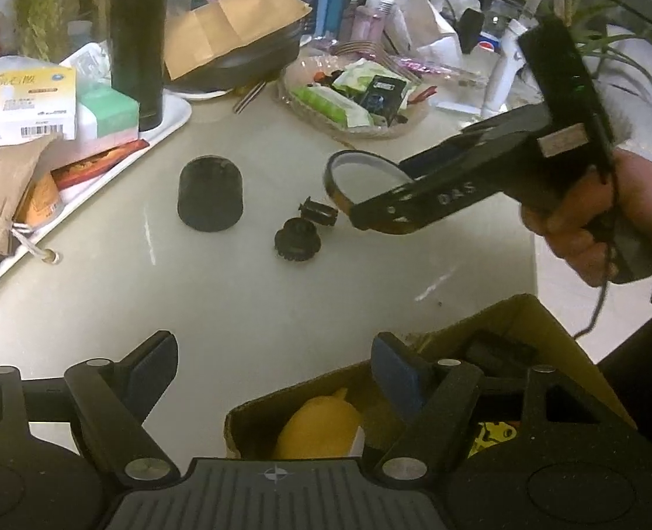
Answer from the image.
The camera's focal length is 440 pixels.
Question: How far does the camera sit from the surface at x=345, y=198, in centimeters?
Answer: 30.5 centimeters.

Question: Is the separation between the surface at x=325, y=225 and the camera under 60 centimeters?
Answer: Yes.

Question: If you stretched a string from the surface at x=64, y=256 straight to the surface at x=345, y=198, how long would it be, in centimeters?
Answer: 24.2 centimeters.

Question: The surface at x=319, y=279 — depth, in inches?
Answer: 14.7 inches.

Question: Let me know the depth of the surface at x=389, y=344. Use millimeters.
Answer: 128 millimeters.

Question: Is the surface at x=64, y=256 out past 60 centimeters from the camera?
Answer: No.

